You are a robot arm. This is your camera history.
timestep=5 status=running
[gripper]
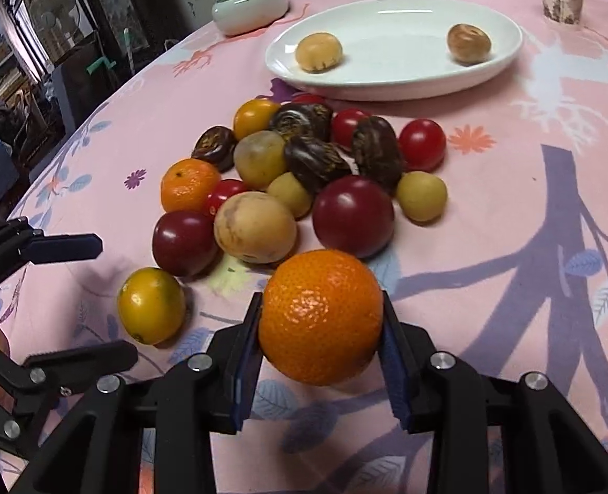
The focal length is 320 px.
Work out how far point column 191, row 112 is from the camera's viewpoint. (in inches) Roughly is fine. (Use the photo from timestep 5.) 13
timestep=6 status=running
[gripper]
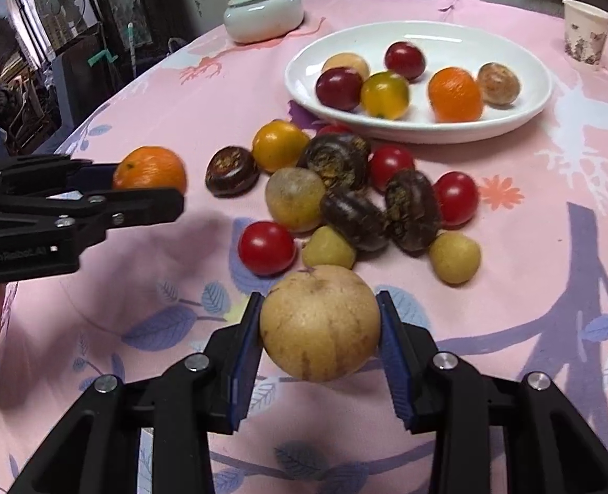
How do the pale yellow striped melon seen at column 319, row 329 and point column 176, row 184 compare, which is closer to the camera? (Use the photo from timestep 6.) pale yellow striped melon seen at column 319, row 329
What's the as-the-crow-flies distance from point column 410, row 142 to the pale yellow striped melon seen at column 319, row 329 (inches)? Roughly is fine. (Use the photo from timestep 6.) 7
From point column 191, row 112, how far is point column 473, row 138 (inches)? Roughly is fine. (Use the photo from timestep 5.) 11
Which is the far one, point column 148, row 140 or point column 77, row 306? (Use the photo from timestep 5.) point column 148, row 140
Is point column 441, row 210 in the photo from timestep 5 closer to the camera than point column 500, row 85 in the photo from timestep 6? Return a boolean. true
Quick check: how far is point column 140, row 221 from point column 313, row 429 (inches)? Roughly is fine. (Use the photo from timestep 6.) 5
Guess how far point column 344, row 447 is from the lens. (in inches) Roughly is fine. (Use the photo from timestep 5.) 4
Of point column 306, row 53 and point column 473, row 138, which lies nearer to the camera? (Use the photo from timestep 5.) point column 473, row 138
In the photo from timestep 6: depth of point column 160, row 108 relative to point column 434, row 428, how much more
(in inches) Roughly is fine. 12
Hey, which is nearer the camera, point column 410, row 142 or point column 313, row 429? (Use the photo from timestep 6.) point column 313, row 429
